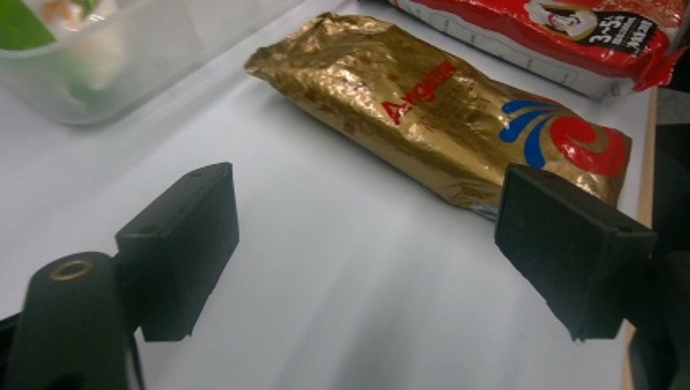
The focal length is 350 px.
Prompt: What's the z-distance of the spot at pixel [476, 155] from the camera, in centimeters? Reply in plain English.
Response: The spot at pixel [476, 155] has a depth from the camera of 15.3 centimeters.

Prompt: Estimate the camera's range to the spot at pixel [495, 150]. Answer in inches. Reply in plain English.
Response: Along the camera's viewing axis, the spot at pixel [495, 150] is 6.1 inches out.

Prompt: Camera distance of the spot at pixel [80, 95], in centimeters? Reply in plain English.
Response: In camera coordinates, the spot at pixel [80, 95] has a depth of 17.0 centimeters.

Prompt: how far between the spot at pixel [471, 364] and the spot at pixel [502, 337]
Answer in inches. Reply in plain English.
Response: A straight line from the spot at pixel [471, 364] to the spot at pixel [502, 337] would be 0.7 inches long.

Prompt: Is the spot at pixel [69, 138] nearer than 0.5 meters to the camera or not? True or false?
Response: true

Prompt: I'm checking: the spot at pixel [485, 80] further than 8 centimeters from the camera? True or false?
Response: true

